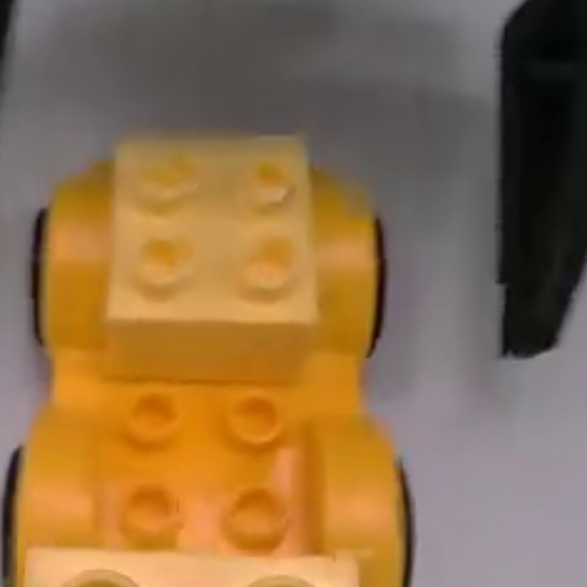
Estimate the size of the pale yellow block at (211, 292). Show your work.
Physical span: about 3.9 cm
Endpoints: (211, 140), (211, 379)
Span in the image = 379 - 140 = 239 px
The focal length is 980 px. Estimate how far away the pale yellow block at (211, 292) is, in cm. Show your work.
Depth = focal length * physical span / span in the image = 980 * 3.9 / 239 = 16.0 cm
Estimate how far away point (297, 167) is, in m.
0.156
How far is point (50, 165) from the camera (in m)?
0.208
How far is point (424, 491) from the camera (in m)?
0.171
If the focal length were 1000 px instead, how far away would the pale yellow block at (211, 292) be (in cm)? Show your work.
Depth = focal length * physical span / span in the image = 1000 * 3.9 / 239 = 16.3 cm
